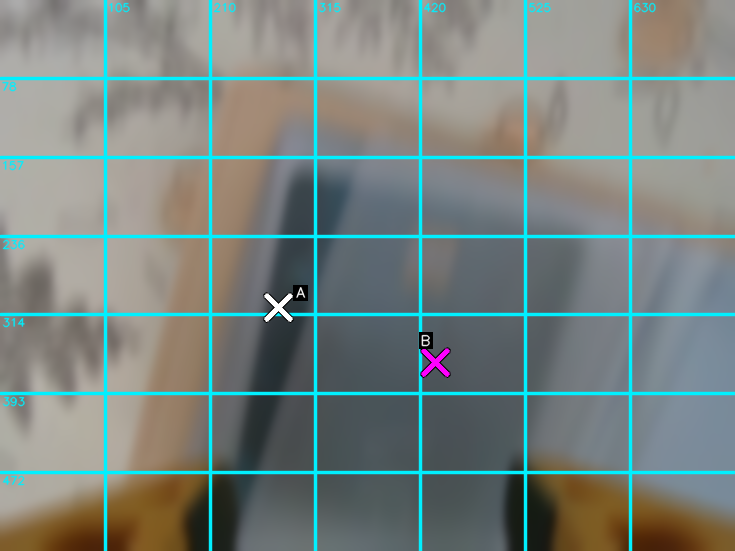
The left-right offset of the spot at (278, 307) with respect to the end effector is 18 millimetres to the left.
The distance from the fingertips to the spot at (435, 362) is 27 millimetres.
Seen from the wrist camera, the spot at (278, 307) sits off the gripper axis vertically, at 24 millimetres up.
